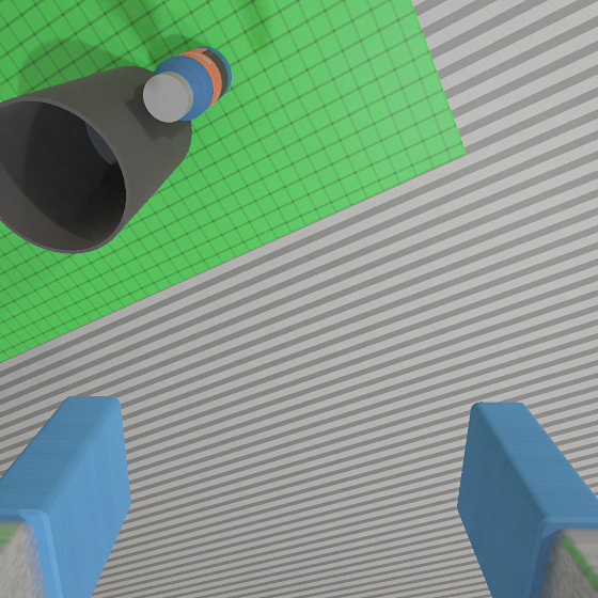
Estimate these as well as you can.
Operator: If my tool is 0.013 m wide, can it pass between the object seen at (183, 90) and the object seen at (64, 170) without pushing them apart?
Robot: No
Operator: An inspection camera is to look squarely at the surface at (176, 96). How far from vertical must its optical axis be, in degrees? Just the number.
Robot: 0
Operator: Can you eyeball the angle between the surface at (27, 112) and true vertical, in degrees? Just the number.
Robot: 1
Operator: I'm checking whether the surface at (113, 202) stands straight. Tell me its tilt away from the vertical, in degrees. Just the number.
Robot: 1
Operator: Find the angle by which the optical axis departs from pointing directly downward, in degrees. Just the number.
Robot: 31
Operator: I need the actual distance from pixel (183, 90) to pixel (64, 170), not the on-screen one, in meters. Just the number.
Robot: 0.146
